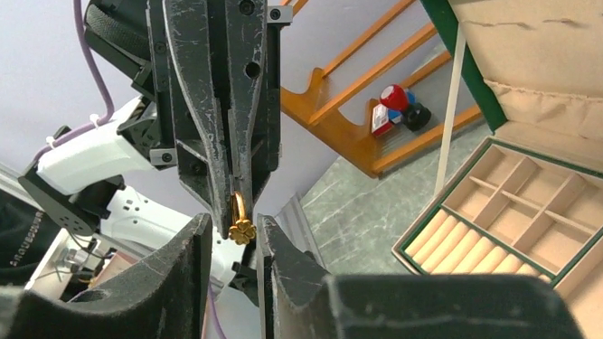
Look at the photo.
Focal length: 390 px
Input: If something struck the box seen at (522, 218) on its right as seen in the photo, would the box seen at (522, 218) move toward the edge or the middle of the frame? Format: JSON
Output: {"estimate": "the middle"}
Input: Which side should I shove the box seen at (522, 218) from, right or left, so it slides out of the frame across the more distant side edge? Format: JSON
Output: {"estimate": "right"}
